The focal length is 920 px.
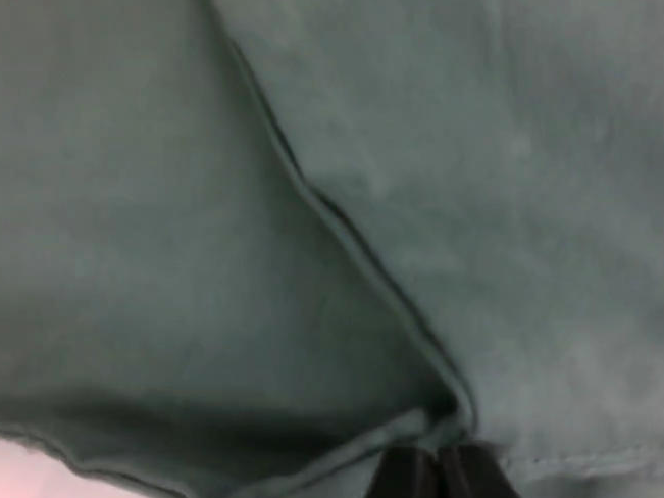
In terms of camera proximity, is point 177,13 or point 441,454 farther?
point 177,13

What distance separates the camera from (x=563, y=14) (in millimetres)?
152

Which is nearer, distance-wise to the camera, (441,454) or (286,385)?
(441,454)

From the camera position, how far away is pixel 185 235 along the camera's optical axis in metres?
0.167

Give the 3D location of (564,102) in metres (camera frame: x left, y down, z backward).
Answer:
(-0.038, -0.024, -0.151)

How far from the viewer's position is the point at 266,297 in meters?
0.164

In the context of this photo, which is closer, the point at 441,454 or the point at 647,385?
the point at 441,454

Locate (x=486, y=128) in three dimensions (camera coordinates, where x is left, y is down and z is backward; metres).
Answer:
(-0.026, -0.020, -0.153)

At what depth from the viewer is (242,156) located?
16.6 cm

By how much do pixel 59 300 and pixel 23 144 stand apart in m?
0.029

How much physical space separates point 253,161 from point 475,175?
4.0 centimetres

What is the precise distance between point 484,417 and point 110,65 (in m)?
0.091

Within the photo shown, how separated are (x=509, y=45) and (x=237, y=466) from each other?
0.278ft

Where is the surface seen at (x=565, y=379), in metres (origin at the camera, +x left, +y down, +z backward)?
(-0.038, 0.021, -0.147)

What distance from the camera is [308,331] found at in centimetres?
16.3

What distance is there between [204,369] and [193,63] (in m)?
0.054

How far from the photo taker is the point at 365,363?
160 mm

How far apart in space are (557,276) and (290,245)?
0.047 metres

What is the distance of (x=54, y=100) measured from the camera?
172 mm

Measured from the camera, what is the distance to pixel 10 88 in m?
0.174

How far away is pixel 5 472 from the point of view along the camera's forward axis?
175 mm
